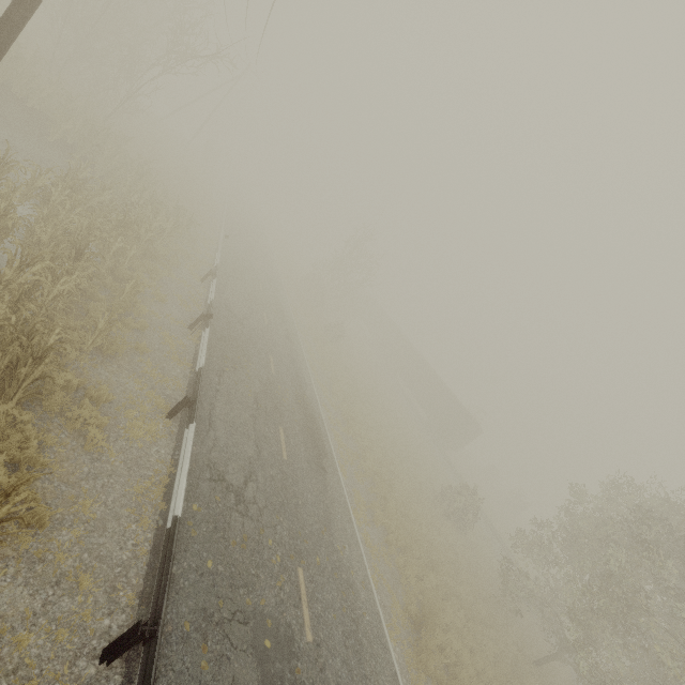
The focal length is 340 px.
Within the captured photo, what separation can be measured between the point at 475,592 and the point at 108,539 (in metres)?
18.0

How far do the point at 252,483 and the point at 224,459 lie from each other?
1026mm

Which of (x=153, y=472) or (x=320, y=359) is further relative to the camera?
(x=320, y=359)

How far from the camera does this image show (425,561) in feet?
51.8

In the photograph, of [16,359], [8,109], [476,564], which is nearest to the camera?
[16,359]

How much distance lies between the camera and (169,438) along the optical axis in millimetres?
8578

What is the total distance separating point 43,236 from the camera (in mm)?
8758

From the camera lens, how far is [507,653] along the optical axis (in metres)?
15.7

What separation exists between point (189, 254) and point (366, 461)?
47.4 ft

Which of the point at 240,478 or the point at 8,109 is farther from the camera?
the point at 8,109

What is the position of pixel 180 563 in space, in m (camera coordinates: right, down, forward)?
(-3.07, 4.19, 6.49)

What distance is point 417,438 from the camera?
33.4 metres

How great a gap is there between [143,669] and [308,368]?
1679 cm

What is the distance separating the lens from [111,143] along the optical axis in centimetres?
1742

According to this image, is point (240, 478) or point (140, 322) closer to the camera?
point (240, 478)

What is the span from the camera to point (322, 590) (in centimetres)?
884

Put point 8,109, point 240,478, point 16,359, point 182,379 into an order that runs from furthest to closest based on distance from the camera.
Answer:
point 8,109 > point 182,379 > point 240,478 > point 16,359

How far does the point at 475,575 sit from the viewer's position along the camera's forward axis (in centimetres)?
1969

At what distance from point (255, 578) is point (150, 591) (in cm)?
234

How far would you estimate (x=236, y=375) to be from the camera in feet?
42.9

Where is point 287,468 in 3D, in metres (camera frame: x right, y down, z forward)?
(-1.84, 4.19, 11.41)

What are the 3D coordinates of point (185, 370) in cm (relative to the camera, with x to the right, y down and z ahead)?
(-507, 92, 1107)
